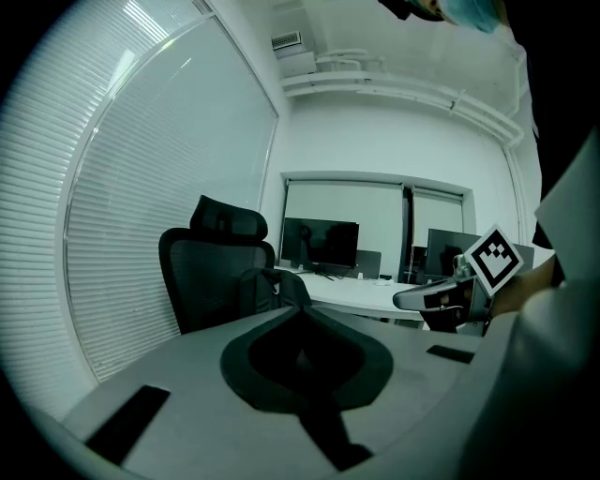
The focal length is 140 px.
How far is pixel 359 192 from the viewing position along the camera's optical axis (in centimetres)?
148.9

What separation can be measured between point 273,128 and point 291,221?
3.527 ft

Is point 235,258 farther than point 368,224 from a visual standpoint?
No

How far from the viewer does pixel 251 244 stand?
677 mm

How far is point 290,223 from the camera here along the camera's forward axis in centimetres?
126.2

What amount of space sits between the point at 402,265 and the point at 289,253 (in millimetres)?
1242

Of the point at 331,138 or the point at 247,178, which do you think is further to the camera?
the point at 331,138

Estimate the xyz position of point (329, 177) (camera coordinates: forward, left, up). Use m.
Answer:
(1.547, -0.333, 0.713)

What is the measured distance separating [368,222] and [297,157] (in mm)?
1096

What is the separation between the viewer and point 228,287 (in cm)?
54.2

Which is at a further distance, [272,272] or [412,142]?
[412,142]

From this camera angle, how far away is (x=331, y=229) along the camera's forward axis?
1.159m

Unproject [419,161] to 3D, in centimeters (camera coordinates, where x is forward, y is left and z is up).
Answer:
(118.2, -131.7, 86.1)

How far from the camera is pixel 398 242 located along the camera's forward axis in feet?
4.384

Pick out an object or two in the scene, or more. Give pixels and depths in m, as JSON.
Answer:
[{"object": "chair", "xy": [211, 263], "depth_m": 0.494}, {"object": "bag", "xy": [273, 290], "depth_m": 0.561}]

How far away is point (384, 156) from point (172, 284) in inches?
76.15

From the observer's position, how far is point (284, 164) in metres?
1.556

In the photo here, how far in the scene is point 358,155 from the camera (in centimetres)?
135.6
